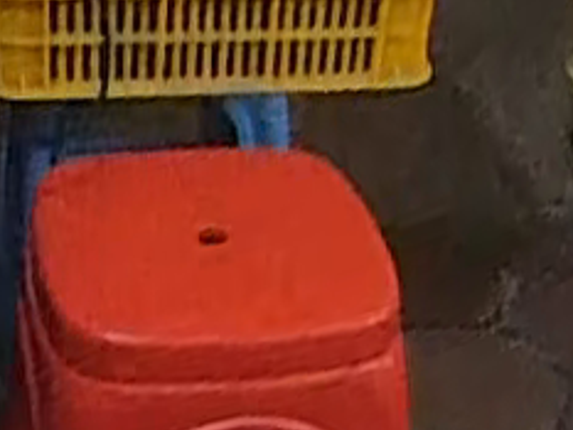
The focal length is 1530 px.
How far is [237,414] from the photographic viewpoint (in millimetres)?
1047

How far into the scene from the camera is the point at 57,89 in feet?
4.177

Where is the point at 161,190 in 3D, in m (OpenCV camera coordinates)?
(-0.095, -0.019, 1.157)

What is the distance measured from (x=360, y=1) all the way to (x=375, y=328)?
289 mm

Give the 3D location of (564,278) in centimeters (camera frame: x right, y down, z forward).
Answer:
(32.5, 7.5, 178.2)

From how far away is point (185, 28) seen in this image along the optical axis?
1.243 m

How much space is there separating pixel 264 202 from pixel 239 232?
0.040 metres

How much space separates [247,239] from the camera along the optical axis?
107.8 cm

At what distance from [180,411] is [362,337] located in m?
0.135

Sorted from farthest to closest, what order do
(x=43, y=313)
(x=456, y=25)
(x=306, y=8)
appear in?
(x=456, y=25) > (x=306, y=8) > (x=43, y=313)

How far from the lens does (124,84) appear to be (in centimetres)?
127.3

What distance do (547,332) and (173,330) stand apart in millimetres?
794

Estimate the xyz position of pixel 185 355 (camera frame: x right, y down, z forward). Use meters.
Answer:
(-0.068, 0.095, 1.033)

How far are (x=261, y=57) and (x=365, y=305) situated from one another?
321 mm

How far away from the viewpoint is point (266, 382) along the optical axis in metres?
1.034

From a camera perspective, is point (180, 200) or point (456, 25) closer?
point (180, 200)

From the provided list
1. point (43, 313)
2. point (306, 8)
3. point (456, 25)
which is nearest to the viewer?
point (43, 313)

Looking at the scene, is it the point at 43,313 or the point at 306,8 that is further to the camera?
the point at 306,8

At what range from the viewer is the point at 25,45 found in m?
1.235

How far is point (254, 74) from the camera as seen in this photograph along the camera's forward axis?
1.313 metres

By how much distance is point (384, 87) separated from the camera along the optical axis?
1.348 metres

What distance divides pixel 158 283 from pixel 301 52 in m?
0.301
